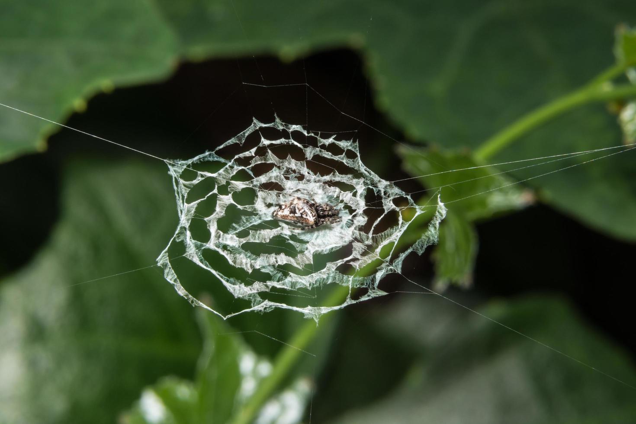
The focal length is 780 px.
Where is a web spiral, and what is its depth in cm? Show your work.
Location: (277, 245)
Endpoints: (180, 216), (437, 229)
Apparent size = sqrt((437 - 180)^2 + (229 - 216)^2) = 257 px
Real size ≈ 2.7 cm
Depth = focal length * real size / apparent size = 780 * 2.7 / 257 = 8.2 cm
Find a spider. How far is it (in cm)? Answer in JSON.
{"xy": [307, 213], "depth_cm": 7.6}
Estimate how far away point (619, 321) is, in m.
0.09
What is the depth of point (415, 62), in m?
0.09
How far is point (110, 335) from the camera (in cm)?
8.3
